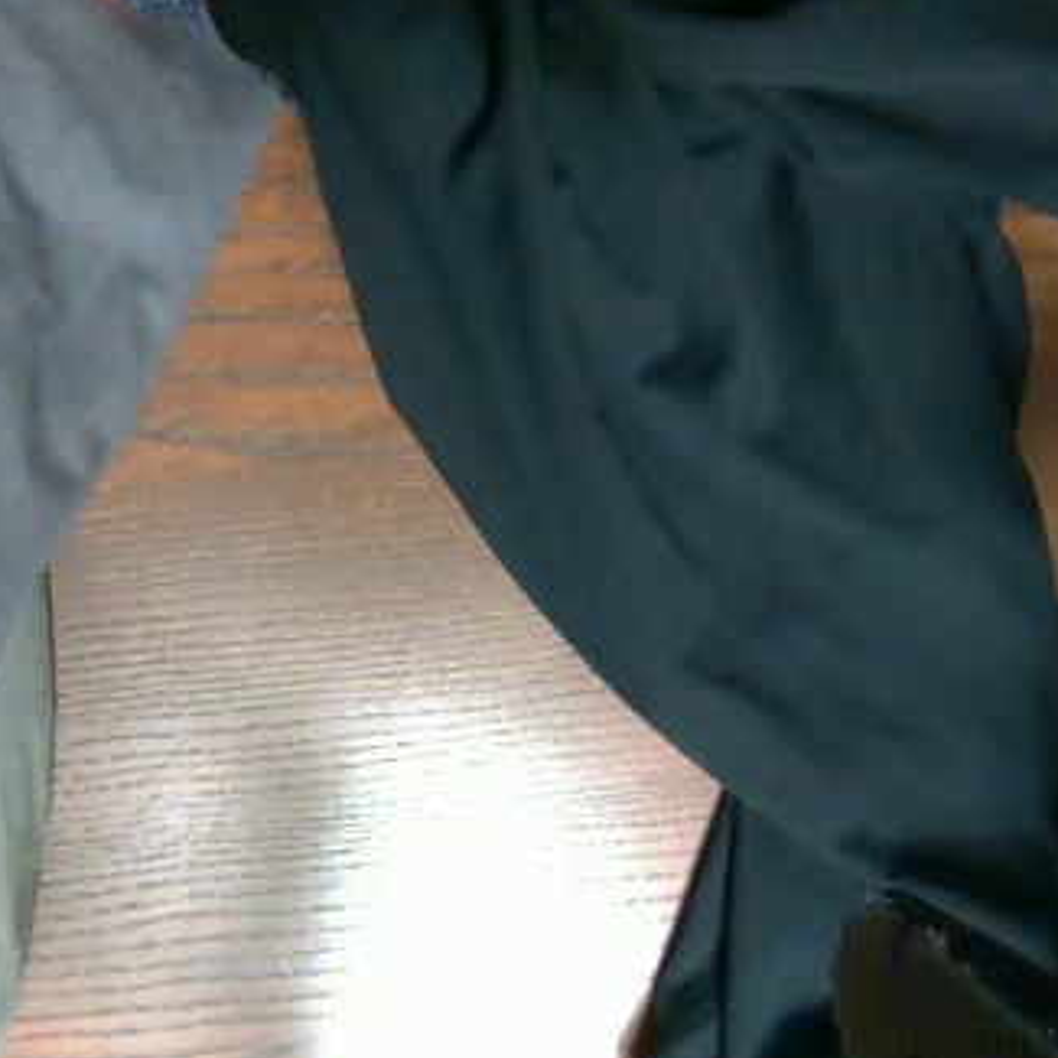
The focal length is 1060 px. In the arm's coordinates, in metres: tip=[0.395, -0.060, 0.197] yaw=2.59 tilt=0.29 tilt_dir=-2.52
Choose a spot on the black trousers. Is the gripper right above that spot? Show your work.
Black trousers: pixel (724, 411)
Going straight down, the gripper lands at: (317, 557)
Gap right in the picture ~ 0.111 m
Gap up in the picture ~ 0.041 m
Picture right, in the arm's axes = (cos(yaw), sin(yaw)) = (cos(2.59), sin(2.59)) = (-0.852, 0.524)
Picture up, in the arm's axes = (-sin(yaw), cos(yaw)) = (-0.524, -0.852)
Move = gap right * picture right + gap up * picture up = 0.111 * (-0.852, 0.524) + 0.041 * (-0.524, -0.852) = (-0.116, 0.023) m
Target = tip + move = (0.395, -0.060) + (-0.116, 0.023) = (0.279, -0.037) m
Length of the move = sqrt((-0.116)**2 + 0.023**2) = 0.118 m
Lined up (within 0.02 m)? 0.118 >= 0.02, so no
